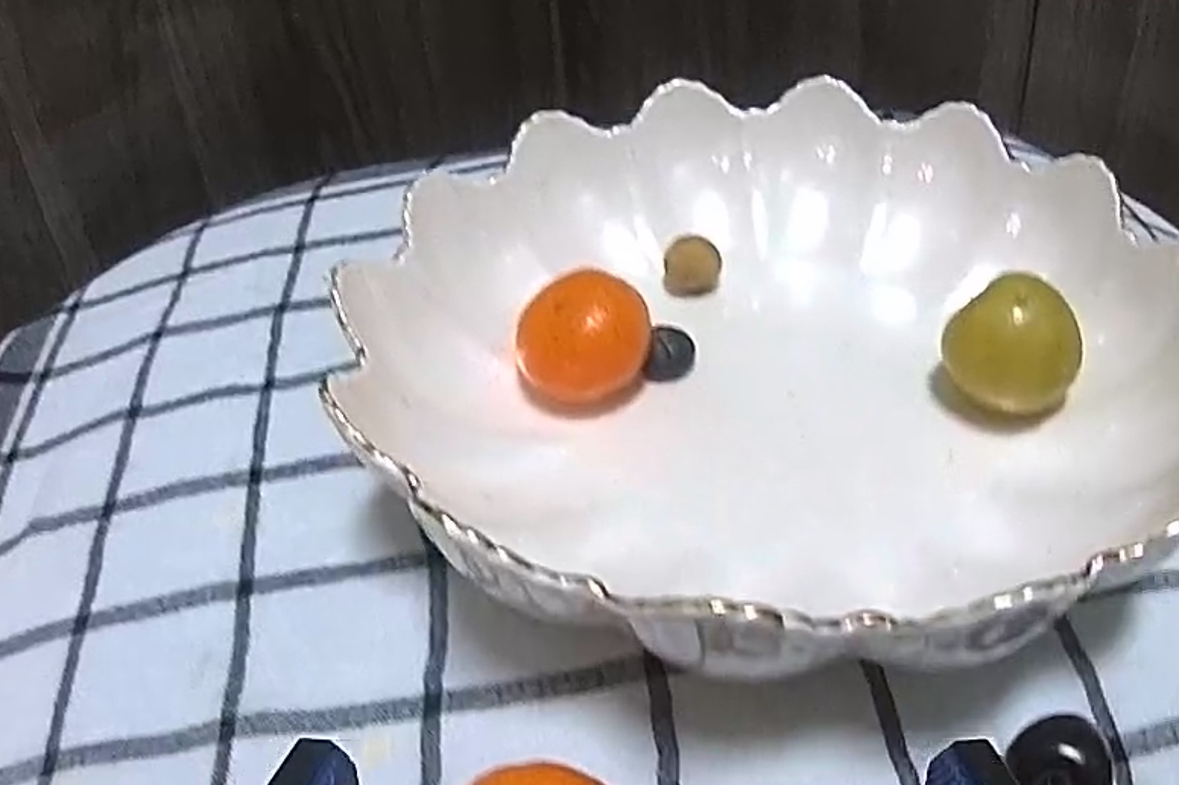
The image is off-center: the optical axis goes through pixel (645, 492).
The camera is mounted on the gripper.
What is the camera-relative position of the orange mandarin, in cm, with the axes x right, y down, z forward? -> (-1.8, -5.5, 29.9)
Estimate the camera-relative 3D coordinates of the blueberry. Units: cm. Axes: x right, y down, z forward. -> (1.1, -5.2, 31.9)
